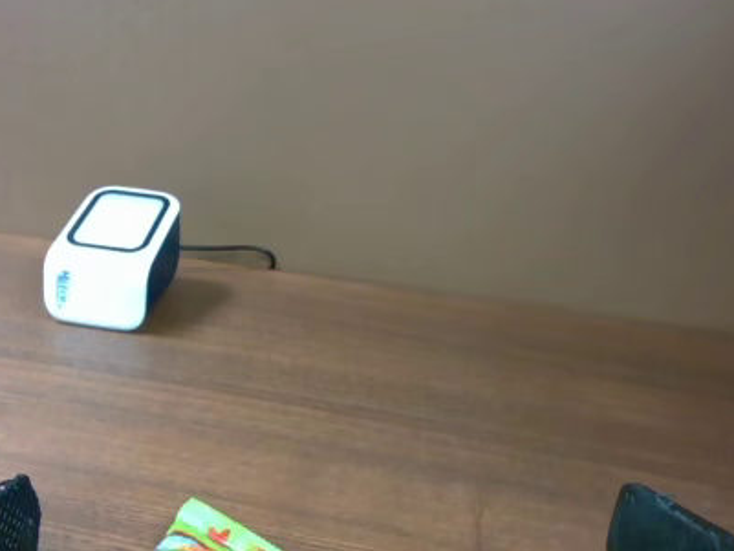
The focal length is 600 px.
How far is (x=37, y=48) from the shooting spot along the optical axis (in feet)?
1.826

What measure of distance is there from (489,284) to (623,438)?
0.745ft

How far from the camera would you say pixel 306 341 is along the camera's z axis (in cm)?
50.8

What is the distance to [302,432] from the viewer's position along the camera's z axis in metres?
0.395

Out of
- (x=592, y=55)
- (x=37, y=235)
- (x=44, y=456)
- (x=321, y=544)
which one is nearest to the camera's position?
(x=321, y=544)

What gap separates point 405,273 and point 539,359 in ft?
0.549

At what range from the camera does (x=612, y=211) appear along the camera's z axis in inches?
23.19

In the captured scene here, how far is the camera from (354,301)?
587 millimetres

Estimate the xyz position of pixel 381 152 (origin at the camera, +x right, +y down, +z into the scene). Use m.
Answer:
(0.013, -0.118, 0.580)

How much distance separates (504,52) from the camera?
1.755 ft

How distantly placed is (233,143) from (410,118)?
0.175 meters

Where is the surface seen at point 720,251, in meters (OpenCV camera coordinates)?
(0.341, -0.023, 0.599)

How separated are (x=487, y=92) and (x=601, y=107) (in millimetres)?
101

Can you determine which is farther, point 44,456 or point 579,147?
point 579,147

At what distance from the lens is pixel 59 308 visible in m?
0.476

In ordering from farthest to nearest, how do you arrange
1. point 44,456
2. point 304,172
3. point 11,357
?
point 304,172 → point 11,357 → point 44,456

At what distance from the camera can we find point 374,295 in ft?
1.987

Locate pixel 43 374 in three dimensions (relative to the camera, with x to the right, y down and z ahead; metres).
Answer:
(-0.237, 0.072, 0.415)

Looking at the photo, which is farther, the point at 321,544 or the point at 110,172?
the point at 110,172

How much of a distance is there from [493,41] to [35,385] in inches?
18.27

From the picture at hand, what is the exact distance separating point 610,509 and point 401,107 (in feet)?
1.228

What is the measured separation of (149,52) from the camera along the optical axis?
1.813 feet

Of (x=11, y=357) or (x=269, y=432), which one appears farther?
(x=11, y=357)
